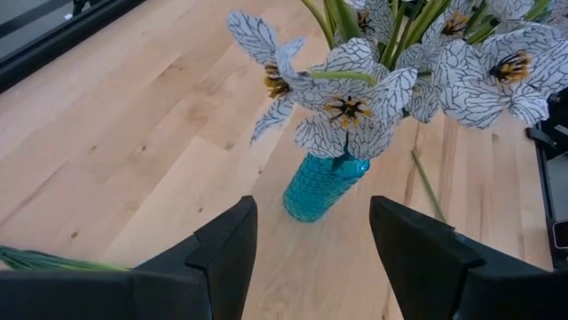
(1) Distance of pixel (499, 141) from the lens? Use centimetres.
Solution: 51.6 centimetres
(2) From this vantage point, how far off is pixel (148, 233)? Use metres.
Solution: 0.290 metres
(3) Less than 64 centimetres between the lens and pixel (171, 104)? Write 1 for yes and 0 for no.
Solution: 1
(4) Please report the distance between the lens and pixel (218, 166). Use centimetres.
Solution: 34.8 centimetres
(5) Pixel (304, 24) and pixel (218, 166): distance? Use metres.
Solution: 0.349 metres
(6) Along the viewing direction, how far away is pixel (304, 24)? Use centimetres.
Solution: 54.2 centimetres
